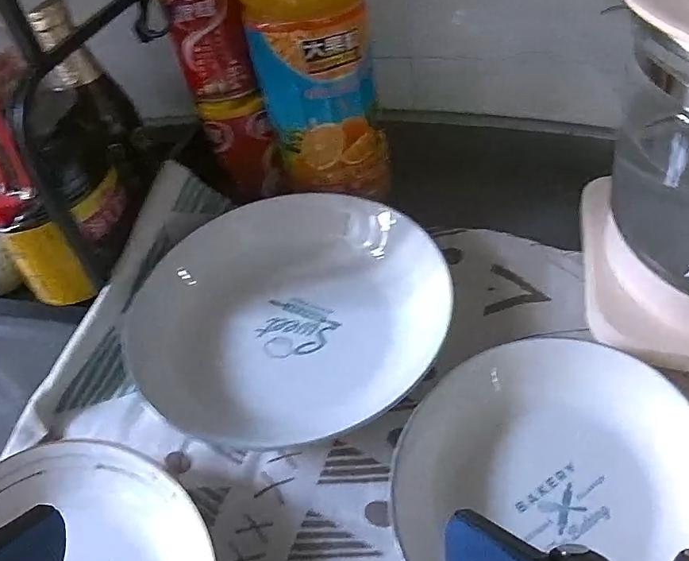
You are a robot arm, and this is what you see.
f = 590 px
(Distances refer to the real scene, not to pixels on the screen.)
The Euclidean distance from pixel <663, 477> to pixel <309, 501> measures 7.4 in.
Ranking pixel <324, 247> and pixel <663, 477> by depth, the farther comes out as pixel <324, 247>.
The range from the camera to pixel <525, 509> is 10.5 in.
